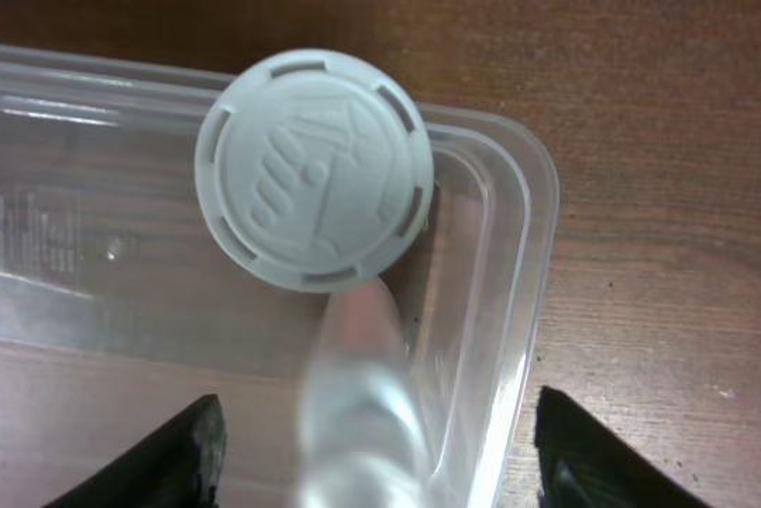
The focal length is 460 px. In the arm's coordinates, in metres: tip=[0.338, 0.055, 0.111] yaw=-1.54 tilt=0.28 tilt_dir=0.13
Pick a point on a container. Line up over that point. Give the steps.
Container: pixel (95, 318)
Where the gripper would land: (364, 380)
Gap right in the picture ≈ -0.134 m
Gap up in the picture ≈ -0.018 m (measured in the arm's xy plane; from this camera angle, the point appears above the landing spot)
Picture right, in the arm's axes = (cos(yaw), sin(yaw)) = (cos(-1.54), sin(-1.54)) = (0.031, -1.000)
Picture up, in the arm's axes = (-sin(yaw), cos(yaw)) = (1.000, 0.031)
Move = gap right × picture right + gap up × picture up = -0.134 × (0.031, -1.000) + (-0.018) × (1.000, 0.031) = (-0.022, 0.133) m
Goal = tip + move = (0.338, 0.055) + (-0.022, 0.133) = (0.316, 0.188) m
Distance to move = √((-0.022)² + 0.133²) = 0.135 m
Lined up already (within 0.02 m)? 0.135 ≥ 0.02, so no
